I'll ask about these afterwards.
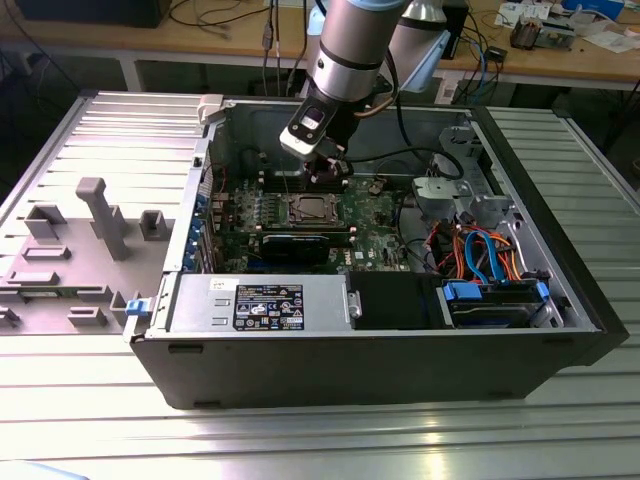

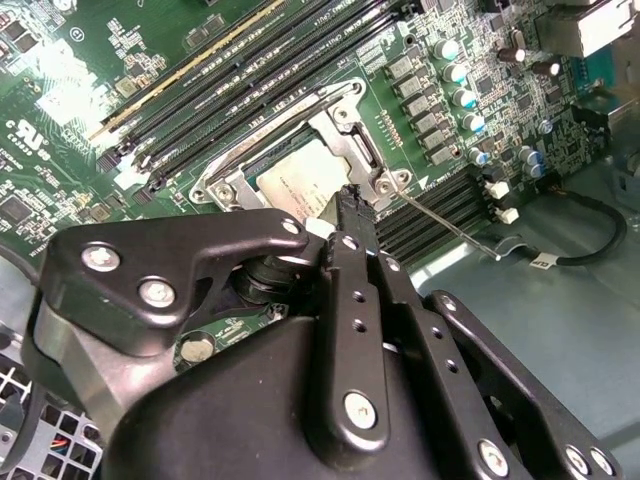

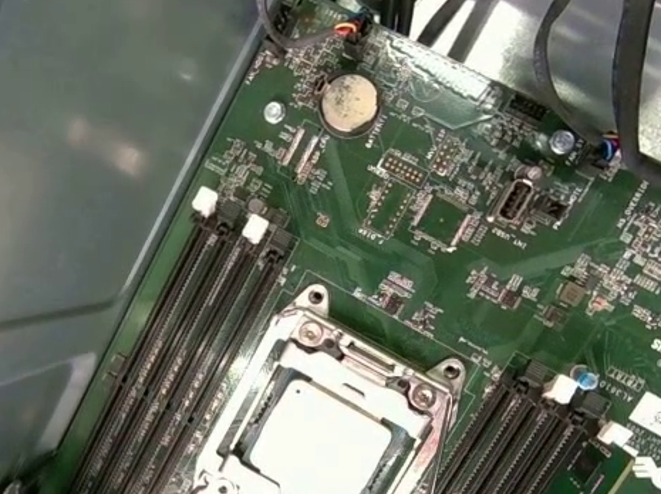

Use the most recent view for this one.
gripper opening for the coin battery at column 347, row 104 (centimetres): 2
